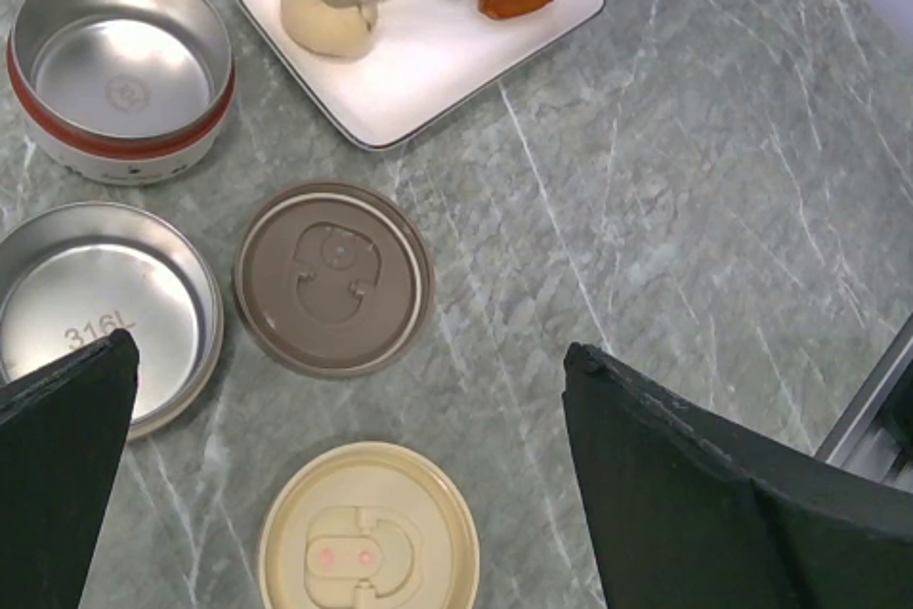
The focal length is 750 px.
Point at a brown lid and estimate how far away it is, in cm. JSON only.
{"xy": [335, 281], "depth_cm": 43.5}
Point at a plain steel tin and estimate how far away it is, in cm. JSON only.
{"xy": [84, 272], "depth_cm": 38.8}
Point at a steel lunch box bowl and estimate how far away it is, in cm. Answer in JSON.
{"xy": [119, 52], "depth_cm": 43.3}
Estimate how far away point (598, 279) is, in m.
0.498
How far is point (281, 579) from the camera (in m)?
0.371
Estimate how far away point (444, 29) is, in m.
0.513
